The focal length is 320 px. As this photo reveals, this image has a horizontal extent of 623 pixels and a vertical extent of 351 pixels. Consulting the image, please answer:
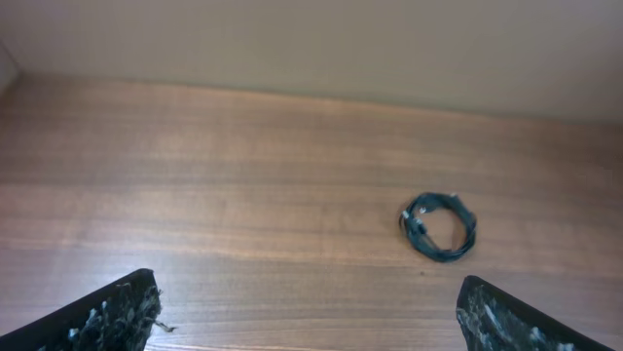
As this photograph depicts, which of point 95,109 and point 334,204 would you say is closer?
point 334,204

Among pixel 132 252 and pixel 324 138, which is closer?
pixel 132 252

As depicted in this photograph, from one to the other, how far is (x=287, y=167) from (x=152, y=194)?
0.775 feet

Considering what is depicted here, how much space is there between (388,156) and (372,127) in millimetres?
83

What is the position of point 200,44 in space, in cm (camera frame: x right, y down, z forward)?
(-22.2, -26.1, 62.1)

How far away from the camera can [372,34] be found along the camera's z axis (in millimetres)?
607

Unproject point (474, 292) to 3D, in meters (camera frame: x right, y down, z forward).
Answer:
(0.045, 0.032, 0.087)

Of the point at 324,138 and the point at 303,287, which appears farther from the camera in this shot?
the point at 324,138

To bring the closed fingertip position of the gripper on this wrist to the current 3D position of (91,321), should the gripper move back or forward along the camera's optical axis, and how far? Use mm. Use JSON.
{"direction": "back", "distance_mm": 28}

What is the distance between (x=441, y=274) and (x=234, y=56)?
0.562m

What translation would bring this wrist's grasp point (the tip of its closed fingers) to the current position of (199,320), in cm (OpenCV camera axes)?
(-15.2, 16.0, 32.8)

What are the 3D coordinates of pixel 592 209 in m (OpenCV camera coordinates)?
(0.563, 0.066, 0.627)

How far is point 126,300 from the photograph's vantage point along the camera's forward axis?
0.260 ft

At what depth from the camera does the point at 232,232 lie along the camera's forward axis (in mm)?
504

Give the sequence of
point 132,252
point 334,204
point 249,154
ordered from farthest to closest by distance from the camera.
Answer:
point 249,154 → point 334,204 → point 132,252

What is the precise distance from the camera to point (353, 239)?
1.716 feet

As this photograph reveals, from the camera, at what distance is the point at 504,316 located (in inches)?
2.91

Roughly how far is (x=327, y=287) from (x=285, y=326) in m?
0.082

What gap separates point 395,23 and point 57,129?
66.0 cm

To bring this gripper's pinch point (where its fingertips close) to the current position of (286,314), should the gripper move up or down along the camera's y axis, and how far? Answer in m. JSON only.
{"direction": "down", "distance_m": 0.160}

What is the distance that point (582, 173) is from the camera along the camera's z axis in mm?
684

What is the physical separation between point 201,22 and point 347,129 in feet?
1.142

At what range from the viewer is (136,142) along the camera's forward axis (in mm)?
583

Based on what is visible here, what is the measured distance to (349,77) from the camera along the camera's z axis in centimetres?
68.8

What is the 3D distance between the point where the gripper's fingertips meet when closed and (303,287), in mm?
394

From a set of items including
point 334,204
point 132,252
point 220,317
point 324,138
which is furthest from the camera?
point 324,138

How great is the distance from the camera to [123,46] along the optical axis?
0.621 m
